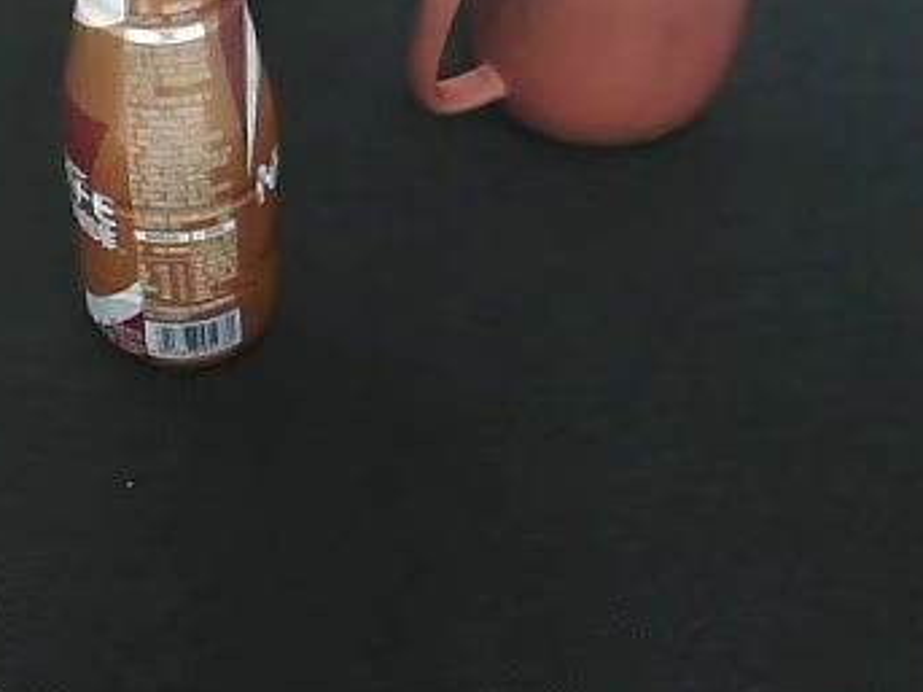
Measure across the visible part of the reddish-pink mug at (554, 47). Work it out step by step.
Actual size: about 10.2 cm
Endpoints: (413, 47), (735, 47)
Size in pixels = 735 - 413 = 322 px
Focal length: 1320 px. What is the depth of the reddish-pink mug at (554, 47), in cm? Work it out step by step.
Depth = focal length * actual size / size in pixels = 1320 * 10.2 / 322 = 41.8 cm
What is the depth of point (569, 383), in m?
0.366
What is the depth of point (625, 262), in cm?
39.4
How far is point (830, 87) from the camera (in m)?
0.444
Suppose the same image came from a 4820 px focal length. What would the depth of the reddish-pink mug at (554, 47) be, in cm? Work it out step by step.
Depth = focal length * actual size / size in pixels = 4820 * 10.2 / 322 = 152.7 cm
